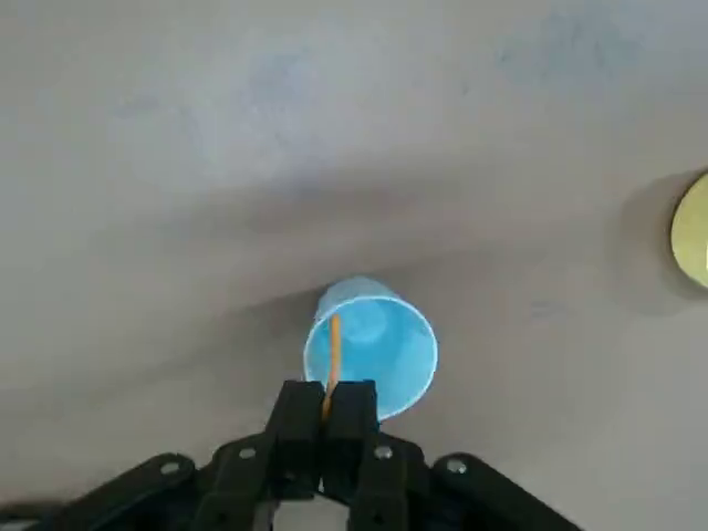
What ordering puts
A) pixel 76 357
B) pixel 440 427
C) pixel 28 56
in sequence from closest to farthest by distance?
pixel 28 56
pixel 76 357
pixel 440 427

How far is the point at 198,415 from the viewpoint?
328 millimetres

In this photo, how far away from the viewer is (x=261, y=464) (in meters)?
0.10

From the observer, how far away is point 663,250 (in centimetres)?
34.2

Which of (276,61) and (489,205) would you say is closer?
(276,61)

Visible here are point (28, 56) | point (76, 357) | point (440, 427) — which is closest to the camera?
point (28, 56)

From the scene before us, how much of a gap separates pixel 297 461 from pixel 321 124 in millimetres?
226

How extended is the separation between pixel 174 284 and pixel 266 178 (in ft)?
0.32

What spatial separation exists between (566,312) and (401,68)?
0.750ft

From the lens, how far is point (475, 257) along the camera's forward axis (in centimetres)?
32.2

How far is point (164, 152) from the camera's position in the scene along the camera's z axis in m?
0.28

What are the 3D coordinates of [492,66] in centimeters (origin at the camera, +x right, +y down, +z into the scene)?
(9.1, -13.7, 28.7)

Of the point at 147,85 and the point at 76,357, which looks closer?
the point at 147,85

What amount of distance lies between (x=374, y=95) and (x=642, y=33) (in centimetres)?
19.3

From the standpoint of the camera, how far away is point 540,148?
0.31 meters

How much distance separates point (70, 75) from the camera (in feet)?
0.84

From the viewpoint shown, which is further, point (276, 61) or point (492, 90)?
point (492, 90)

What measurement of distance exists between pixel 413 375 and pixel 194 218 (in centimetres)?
17.8

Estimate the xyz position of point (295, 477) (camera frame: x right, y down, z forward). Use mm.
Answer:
(-16, 54, 112)

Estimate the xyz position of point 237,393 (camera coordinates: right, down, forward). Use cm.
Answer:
(-9.2, 9.4, 32.7)

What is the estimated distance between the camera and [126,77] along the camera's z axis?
261 mm

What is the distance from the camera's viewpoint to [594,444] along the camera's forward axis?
387 mm

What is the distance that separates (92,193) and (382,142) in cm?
19.3
